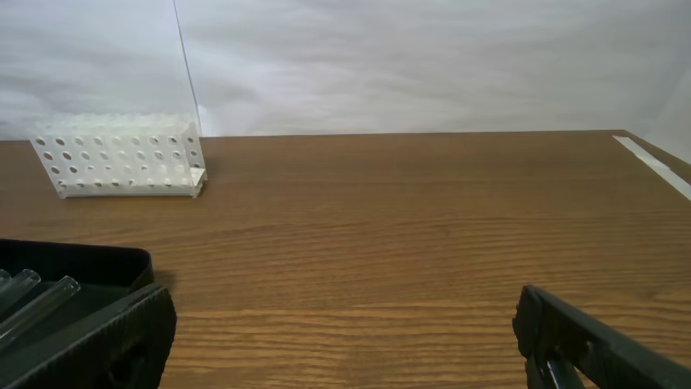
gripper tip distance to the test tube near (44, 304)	34 cm
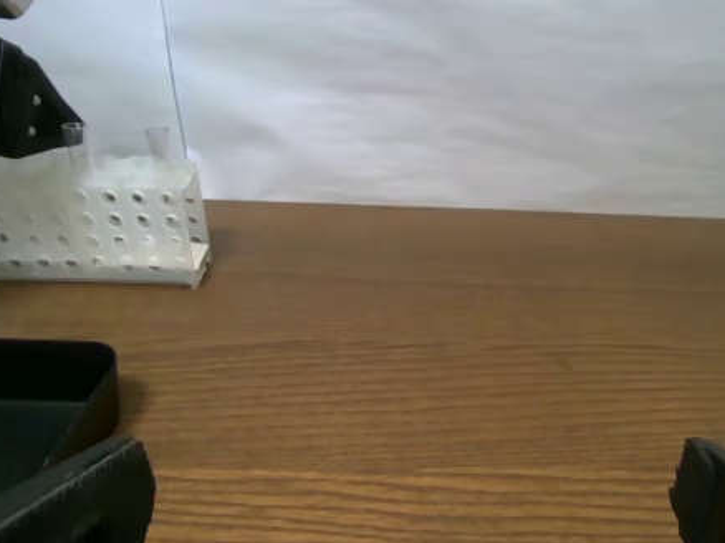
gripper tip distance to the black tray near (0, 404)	34 cm
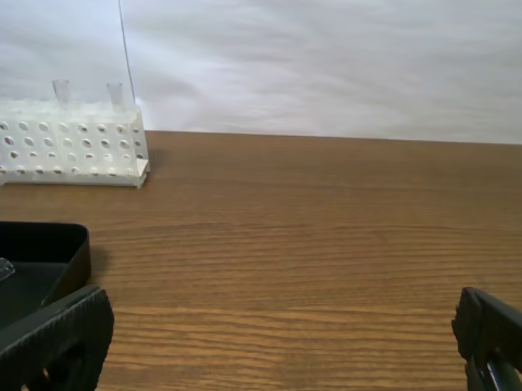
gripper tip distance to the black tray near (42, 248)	32 cm
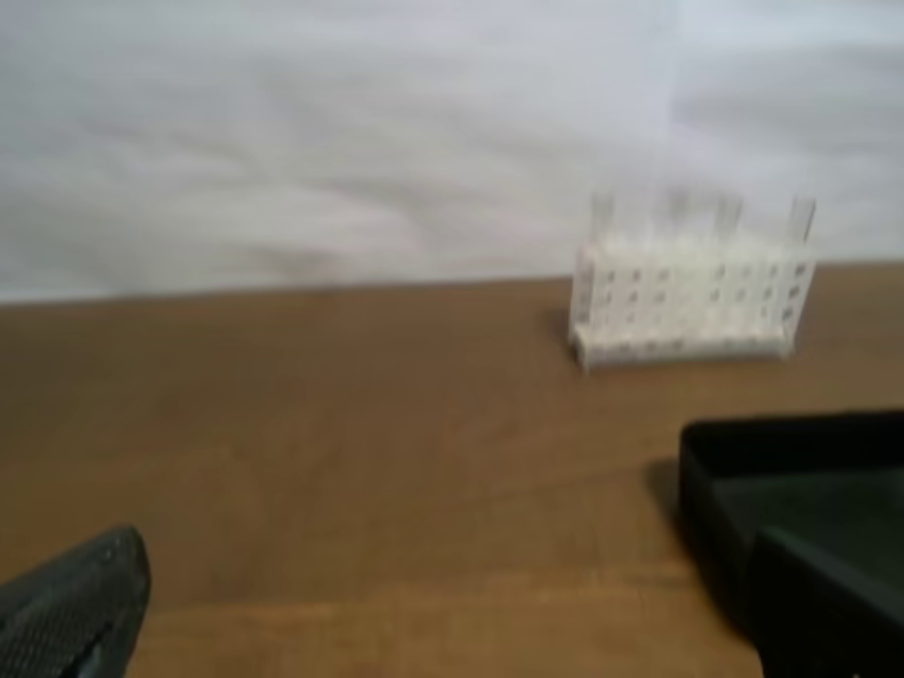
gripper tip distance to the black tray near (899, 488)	39 cm
